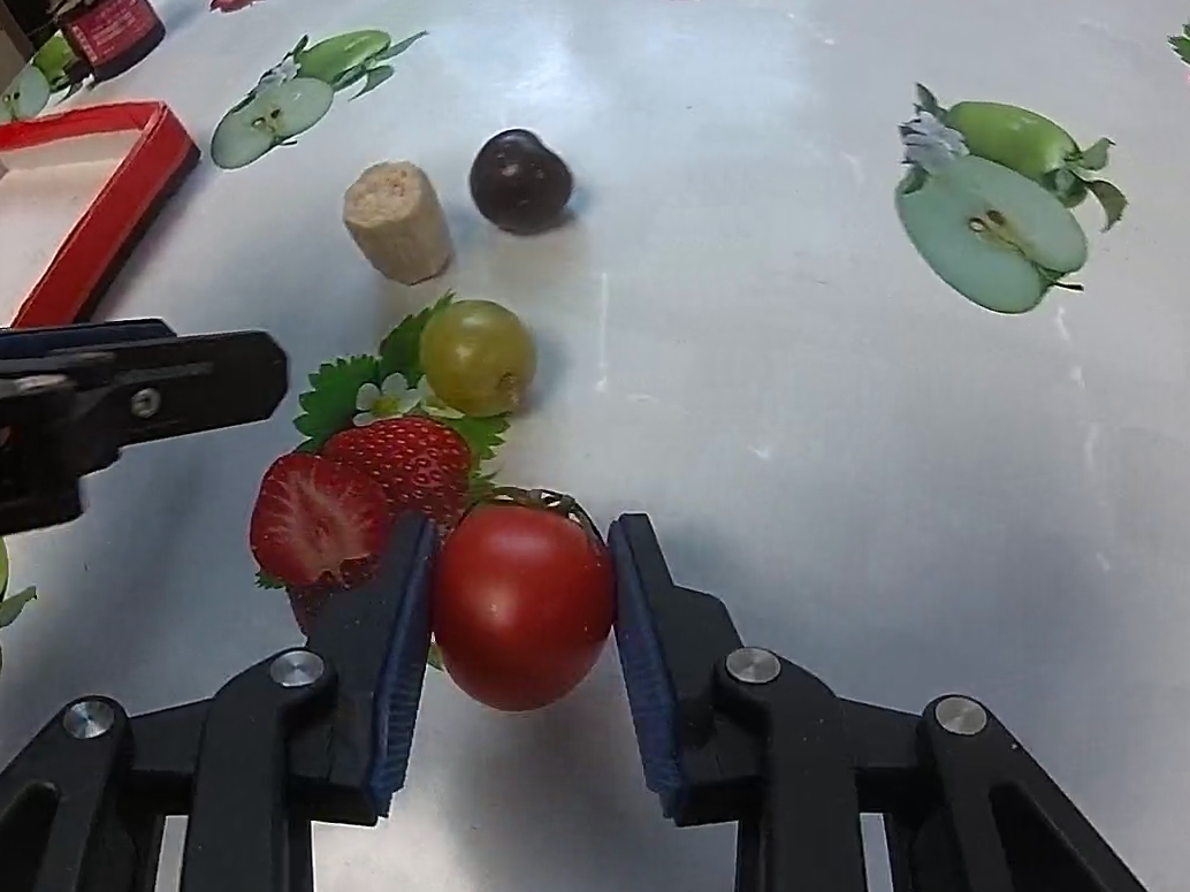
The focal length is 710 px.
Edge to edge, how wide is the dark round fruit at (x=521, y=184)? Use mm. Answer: 29
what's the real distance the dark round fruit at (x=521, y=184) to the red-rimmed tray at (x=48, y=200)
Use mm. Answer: 260
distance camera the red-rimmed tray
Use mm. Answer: 292
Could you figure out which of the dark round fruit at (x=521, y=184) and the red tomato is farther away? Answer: dark round fruit
